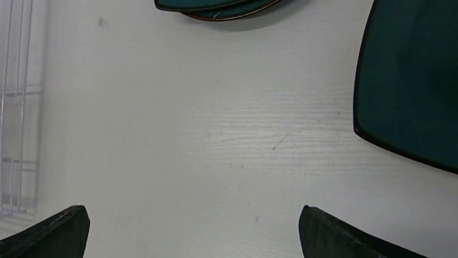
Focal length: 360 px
Counting only the direction the gripper points, the teal plate located at x=419, y=70 is ahead of the jaw tips by 13 centimetres.
From the hand's current position, the teal plate located at x=419, y=70 is to the right.
